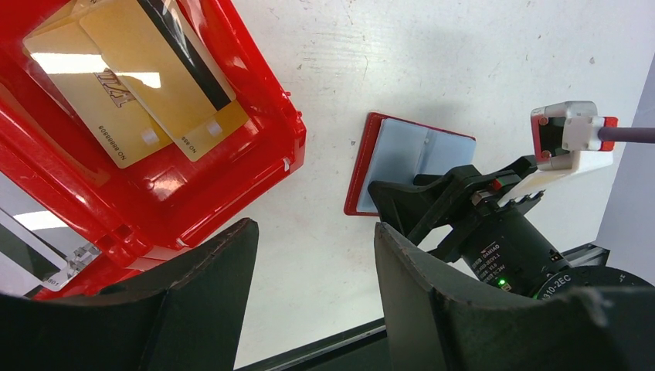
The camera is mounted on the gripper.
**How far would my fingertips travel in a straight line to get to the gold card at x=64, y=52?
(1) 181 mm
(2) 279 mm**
1

